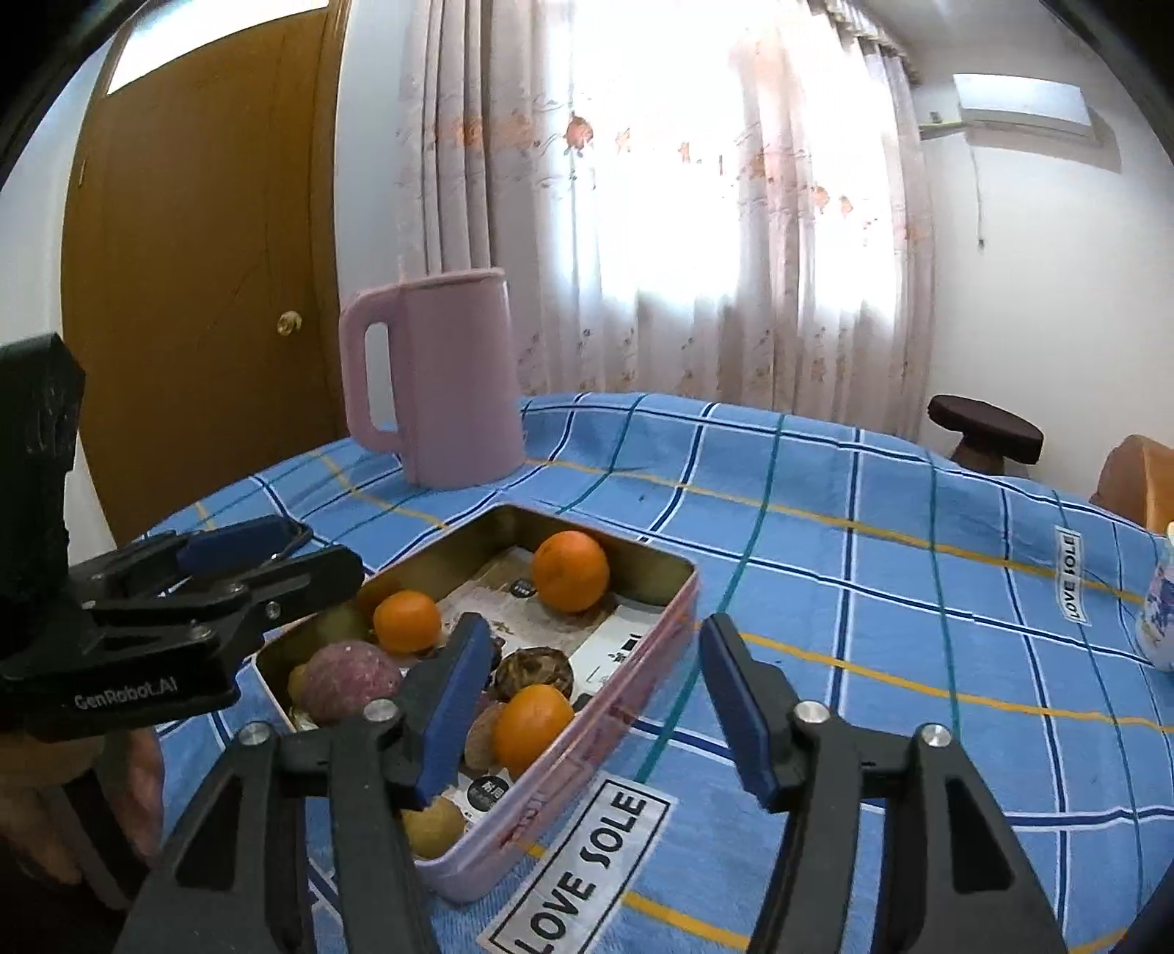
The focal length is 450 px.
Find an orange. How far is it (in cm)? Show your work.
Position in the image: (569, 568)
Edges: (552, 536), (588, 607)
Apparent size = sqrt((588 - 552)^2 + (607 - 536)^2) = 80 px
Real size ≈ 4.6 cm
Distance = focal length * real size / apparent size = 450 * 4.6 / 80 = 25.9 cm
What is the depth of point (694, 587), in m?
0.224
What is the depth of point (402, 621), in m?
0.225
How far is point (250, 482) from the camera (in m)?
0.395
